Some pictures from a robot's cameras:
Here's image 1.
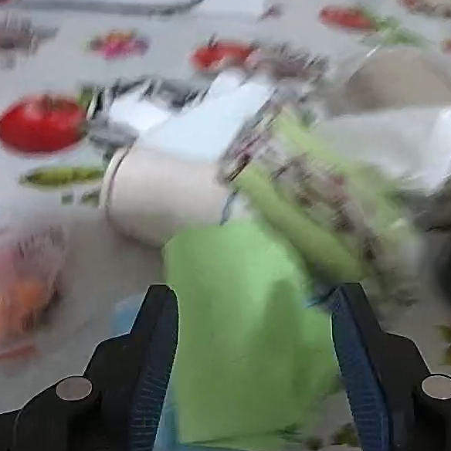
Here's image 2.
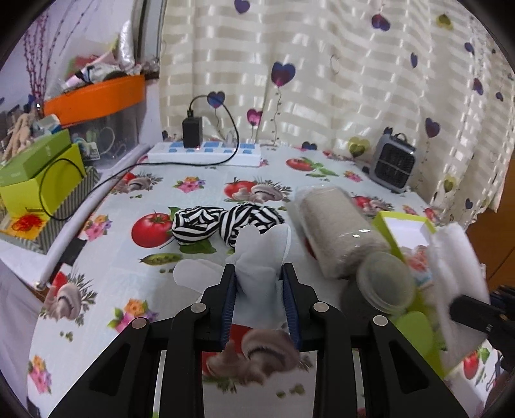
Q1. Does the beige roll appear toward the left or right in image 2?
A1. Right

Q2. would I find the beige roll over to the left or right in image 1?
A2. Left

